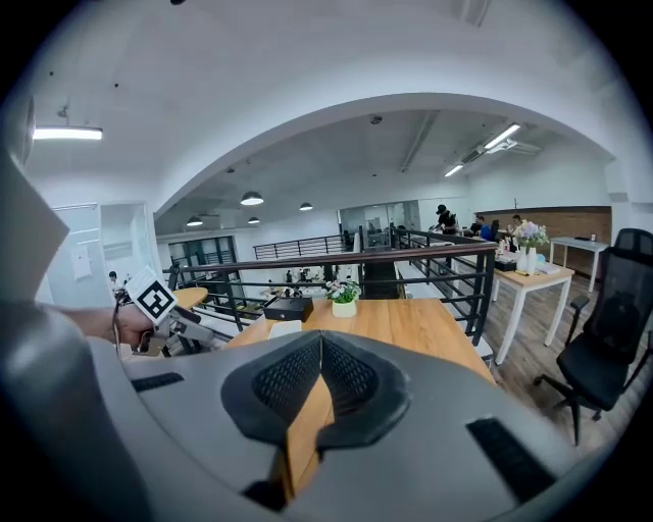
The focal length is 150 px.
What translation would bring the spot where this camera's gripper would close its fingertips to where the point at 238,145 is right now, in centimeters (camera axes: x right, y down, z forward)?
(-83.0, -113.9, 110.0)

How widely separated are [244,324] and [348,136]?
456.0 centimetres

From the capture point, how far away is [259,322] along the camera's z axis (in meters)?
0.78

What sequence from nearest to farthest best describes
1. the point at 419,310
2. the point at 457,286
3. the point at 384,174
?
1. the point at 419,310
2. the point at 457,286
3. the point at 384,174

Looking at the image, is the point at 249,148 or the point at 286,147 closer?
the point at 249,148

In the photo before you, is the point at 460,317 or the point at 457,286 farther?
the point at 457,286

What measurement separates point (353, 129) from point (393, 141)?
1.33m

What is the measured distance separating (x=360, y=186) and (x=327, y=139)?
274.1cm

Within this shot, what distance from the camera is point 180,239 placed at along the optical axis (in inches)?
179.49

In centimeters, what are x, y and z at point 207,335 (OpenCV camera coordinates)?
(-25.7, 17.7, 27.2)

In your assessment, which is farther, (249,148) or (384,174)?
(384,174)

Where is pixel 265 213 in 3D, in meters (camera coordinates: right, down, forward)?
(-2.750, -2.017, 6.944)

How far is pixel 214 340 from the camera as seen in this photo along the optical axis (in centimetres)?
171.1

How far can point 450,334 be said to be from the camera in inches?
18.33

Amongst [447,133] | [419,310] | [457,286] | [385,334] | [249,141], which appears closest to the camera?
[385,334]

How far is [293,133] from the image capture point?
1.19m

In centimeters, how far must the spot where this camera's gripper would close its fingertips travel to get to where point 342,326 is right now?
64.0

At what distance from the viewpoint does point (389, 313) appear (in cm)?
71.8

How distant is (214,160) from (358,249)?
527.1 centimetres

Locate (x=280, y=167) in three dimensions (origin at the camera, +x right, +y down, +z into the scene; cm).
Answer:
(-139.9, -283.5, 446.5)

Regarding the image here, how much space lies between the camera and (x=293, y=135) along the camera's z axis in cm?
121.9

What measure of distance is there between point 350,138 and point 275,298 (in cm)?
427.9

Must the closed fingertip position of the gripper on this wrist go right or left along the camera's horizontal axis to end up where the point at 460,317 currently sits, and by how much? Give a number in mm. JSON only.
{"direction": "right", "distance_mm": 1105}

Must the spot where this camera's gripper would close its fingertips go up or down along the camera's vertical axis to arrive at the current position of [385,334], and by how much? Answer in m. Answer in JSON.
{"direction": "down", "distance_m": 0.273}

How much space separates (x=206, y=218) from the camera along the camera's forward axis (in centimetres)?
487.8

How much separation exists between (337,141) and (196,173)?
3.48 m

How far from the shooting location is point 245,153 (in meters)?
1.35
